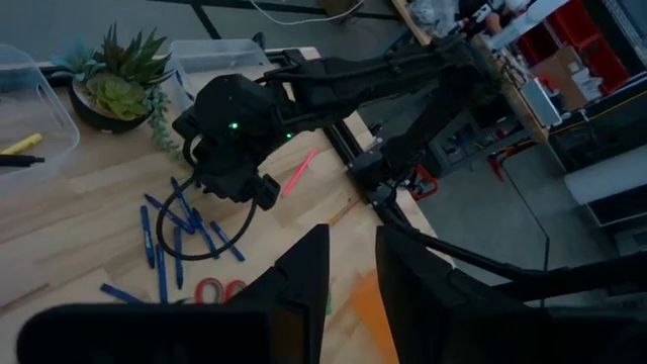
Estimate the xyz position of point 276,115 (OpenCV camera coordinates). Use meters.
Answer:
(-0.056, -0.079, 0.375)

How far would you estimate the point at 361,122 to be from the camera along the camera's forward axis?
931 mm

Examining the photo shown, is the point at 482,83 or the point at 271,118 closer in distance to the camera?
the point at 271,118

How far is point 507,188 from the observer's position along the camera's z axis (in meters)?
4.449

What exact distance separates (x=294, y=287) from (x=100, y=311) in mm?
35

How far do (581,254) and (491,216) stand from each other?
8.577ft

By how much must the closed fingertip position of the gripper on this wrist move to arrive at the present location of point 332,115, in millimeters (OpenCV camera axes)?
(-2, -102, 283)

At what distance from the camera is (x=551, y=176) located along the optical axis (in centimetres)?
570.4

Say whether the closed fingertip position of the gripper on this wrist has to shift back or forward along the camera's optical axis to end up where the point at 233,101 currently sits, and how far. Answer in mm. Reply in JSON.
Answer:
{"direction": "forward", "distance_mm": 239}

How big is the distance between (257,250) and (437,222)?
2.521 metres

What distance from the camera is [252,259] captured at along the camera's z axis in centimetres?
53.4

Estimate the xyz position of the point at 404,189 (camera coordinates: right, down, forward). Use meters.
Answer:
(0.223, 0.013, 0.924)

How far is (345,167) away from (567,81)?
2.361m

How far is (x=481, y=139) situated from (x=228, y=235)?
2862 mm

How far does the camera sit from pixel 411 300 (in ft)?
0.244

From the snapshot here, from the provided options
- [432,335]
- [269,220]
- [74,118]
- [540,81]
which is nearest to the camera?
[432,335]

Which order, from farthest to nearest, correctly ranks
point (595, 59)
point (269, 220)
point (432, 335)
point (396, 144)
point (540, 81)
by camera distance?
point (595, 59) → point (540, 81) → point (396, 144) → point (269, 220) → point (432, 335)

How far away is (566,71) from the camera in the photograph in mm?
2311

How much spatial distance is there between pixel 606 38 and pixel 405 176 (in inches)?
162.82

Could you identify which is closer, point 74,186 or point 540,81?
point 74,186

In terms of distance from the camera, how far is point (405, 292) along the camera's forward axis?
0.077m

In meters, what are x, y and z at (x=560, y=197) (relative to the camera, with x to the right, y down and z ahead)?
(3.988, 0.218, 5.502)

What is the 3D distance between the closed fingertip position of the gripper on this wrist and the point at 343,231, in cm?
59.7

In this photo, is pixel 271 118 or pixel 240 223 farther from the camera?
pixel 240 223

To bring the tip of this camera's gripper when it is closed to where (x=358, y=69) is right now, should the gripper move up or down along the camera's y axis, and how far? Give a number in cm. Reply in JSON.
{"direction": "up", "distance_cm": 16.0}

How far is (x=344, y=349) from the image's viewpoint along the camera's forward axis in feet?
1.893

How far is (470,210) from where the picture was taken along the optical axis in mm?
3344
